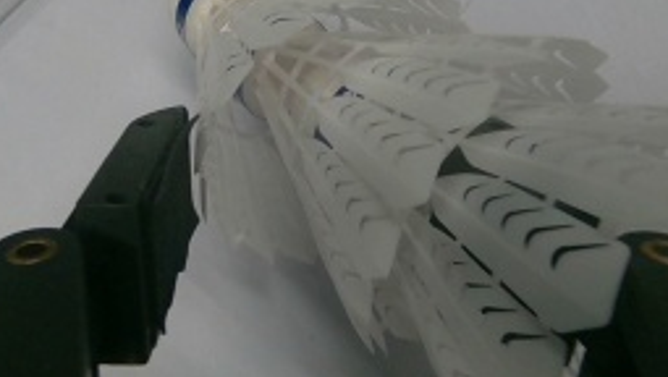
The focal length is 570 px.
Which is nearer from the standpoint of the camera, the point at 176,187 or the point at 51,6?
the point at 176,187

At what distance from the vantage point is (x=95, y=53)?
0.16m

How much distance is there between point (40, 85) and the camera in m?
0.16

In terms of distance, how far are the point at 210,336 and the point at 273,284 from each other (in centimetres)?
1.8

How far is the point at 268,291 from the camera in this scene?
0.432 ft

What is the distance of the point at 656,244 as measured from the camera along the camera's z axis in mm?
75

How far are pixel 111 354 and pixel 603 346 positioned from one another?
0.191 ft

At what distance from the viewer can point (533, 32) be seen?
0.15 m

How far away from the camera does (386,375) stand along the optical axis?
0.404 ft

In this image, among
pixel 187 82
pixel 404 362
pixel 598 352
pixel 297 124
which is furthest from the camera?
pixel 187 82

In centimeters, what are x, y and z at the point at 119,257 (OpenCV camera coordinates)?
(-2.7, 0.9, 7.1)

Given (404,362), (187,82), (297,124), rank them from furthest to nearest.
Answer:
(187,82) → (404,362) → (297,124)

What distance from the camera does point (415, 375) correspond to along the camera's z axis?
4.82 inches

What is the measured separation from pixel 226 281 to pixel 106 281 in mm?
64

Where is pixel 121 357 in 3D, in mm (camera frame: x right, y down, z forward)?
(-27, 21, 71)

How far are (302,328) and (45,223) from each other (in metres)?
0.07

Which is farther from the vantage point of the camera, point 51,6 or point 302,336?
point 51,6

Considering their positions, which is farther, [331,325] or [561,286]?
[331,325]

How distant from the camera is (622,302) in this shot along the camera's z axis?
0.07 m

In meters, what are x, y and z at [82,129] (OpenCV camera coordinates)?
(-0.071, -0.016, 0.153)

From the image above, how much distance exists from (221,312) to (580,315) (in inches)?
3.24

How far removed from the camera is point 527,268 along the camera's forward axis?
0.07 m

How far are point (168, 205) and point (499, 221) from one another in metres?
0.05
